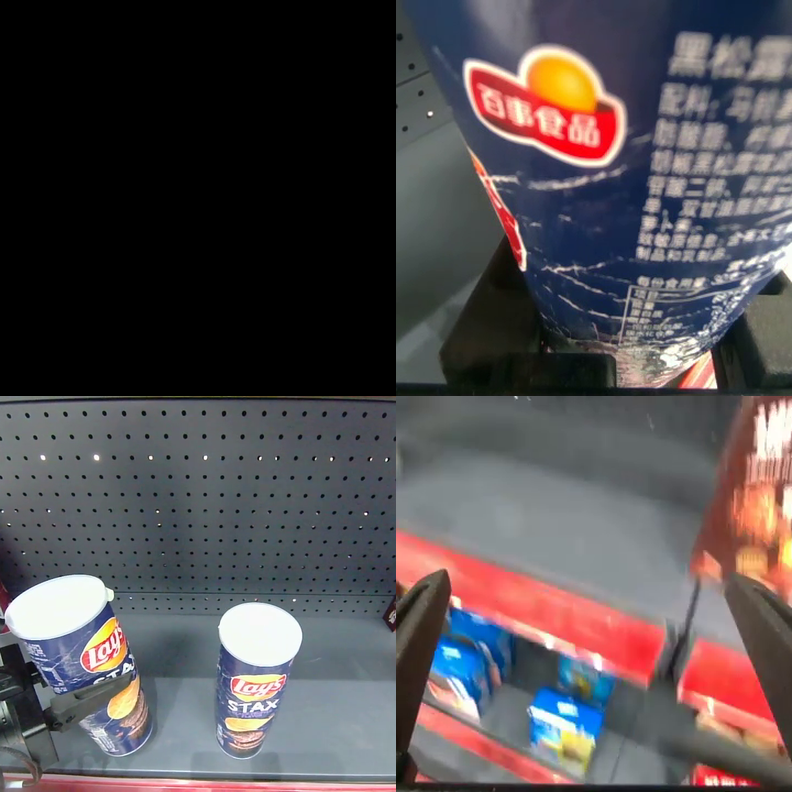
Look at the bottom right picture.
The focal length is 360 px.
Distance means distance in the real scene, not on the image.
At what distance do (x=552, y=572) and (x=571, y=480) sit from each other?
0.439ft

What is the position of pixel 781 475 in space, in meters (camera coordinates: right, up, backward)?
(0.104, 0.066, -0.209)

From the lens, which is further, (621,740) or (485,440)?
(621,740)

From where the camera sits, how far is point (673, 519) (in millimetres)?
327

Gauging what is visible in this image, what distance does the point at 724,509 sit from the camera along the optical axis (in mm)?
234

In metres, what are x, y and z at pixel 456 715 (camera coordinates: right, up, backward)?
(-0.228, -0.201, -0.576)

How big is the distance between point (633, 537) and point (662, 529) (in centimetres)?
2.9

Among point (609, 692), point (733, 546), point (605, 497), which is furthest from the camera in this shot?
point (609, 692)

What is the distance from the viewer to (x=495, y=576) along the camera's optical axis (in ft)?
0.87

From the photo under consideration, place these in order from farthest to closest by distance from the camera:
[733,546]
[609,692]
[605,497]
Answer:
[609,692] > [605,497] > [733,546]

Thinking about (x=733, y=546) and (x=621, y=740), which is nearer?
(x=733, y=546)

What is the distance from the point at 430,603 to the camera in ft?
0.33

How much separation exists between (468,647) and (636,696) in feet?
1.00

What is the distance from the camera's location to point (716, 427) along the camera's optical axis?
443mm

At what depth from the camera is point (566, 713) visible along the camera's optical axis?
0.48 metres

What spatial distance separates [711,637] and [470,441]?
1.098 ft

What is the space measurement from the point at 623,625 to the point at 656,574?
0.05 meters

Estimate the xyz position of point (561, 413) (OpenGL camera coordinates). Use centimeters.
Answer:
(-4.3, 23.5, -46.2)

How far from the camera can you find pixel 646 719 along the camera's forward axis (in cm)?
61.5

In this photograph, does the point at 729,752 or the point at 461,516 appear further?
the point at 729,752

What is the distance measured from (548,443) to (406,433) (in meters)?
0.16

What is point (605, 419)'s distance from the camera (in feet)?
1.51

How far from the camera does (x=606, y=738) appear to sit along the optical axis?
58.9cm
